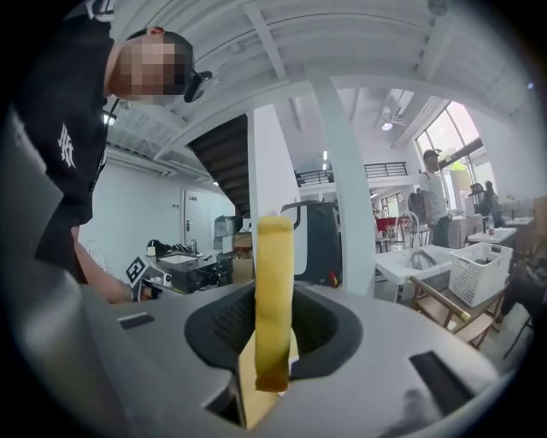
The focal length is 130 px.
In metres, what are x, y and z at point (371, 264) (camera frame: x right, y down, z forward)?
(0.657, 0.323, 0.725)

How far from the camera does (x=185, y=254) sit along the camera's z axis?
128.5 cm

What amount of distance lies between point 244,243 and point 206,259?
0.777 metres

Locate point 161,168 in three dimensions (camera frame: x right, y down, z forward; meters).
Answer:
(-2.484, -1.077, 2.194)

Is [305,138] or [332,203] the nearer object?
[332,203]

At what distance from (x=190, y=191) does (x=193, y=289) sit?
347.6cm

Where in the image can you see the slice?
[274,294]

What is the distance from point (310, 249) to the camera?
4.167 ft

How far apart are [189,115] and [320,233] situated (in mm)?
2468

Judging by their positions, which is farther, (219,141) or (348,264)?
(219,141)

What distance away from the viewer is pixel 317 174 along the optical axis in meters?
6.504

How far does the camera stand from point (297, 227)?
135.7 cm

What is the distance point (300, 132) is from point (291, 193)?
4551 millimetres

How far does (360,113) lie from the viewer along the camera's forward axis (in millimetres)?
4000

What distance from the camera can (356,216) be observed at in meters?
0.778

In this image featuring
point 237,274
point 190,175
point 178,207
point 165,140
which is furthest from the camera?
point 190,175

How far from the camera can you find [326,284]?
1.163 m

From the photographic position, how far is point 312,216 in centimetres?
129.2
